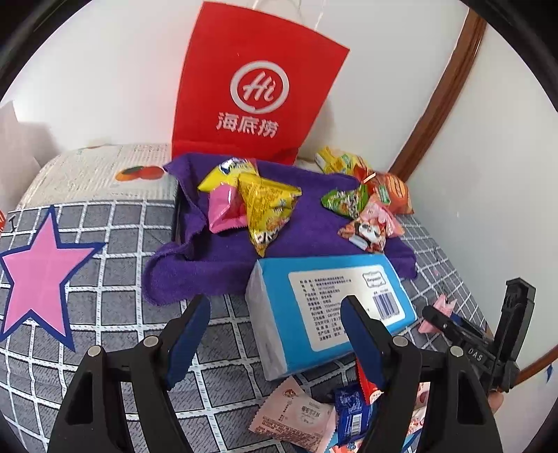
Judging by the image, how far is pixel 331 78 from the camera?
25.3cm

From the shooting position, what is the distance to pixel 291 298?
0.15m

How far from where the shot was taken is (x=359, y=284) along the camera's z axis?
0.18 metres

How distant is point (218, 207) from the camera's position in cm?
22.7

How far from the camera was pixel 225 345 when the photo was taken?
16.4 cm

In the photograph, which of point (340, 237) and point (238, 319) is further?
point (340, 237)

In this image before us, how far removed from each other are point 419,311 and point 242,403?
0.28 metres

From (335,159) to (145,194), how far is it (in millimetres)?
392

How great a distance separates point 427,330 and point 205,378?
0.835ft

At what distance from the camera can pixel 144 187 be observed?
0.26 metres

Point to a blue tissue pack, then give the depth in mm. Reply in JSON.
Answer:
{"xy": [331, 307], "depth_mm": 155}

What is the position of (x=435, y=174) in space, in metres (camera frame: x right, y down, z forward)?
(0.526, -0.227, 0.539)

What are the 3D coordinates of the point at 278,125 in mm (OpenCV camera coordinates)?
(4, -186, 307)

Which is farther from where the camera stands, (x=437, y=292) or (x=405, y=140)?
(x=405, y=140)

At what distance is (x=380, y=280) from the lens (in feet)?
0.63

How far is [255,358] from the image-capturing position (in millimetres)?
164

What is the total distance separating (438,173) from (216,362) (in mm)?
766

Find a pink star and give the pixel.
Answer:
[35,272]

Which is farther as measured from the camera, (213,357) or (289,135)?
(289,135)

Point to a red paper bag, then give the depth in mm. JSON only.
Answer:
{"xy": [254, 93], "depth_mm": 251}
